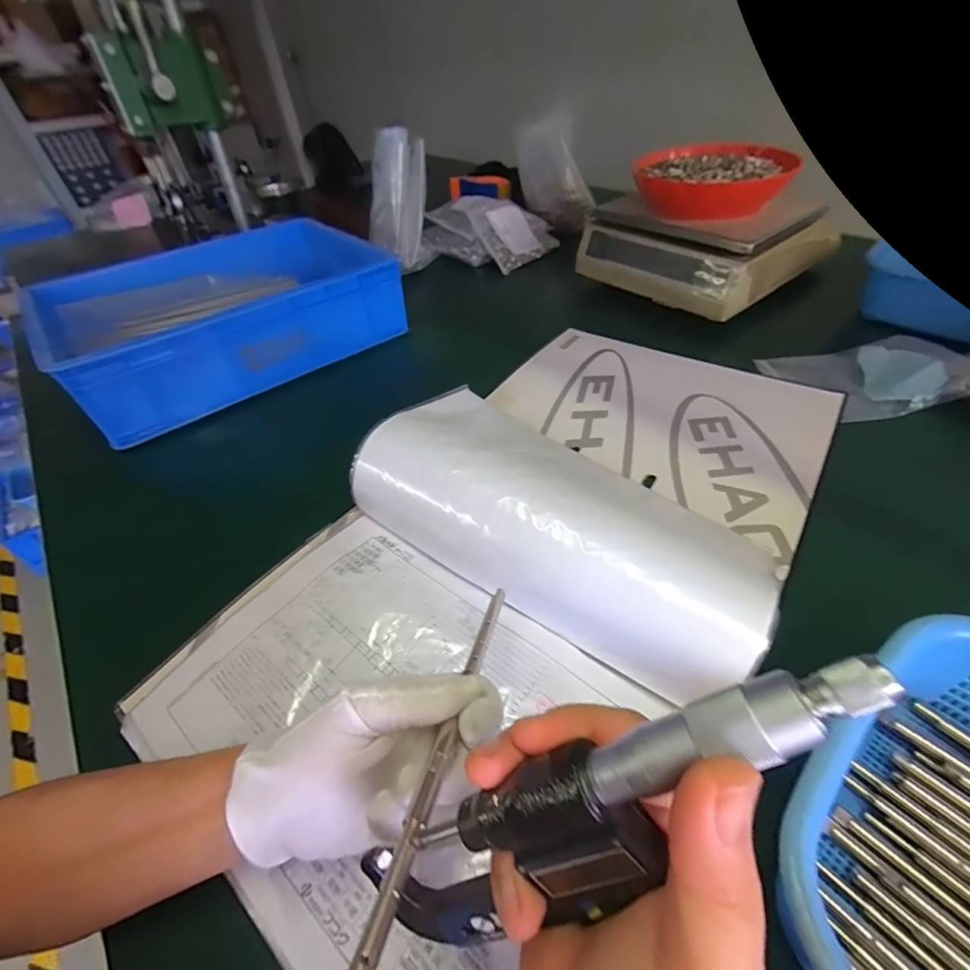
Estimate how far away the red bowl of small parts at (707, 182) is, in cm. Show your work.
Edges: (633, 177), (801, 168)
True span ~ 23.8 cm
Span in pixels = sqrt((801 - 633)**2 + (177 - 168)**2) = 168 px
Focal length ~ 450 px
Depth = focal length * true span / span in pixels = 450 * 23.8 / 168 = 63.8 cm
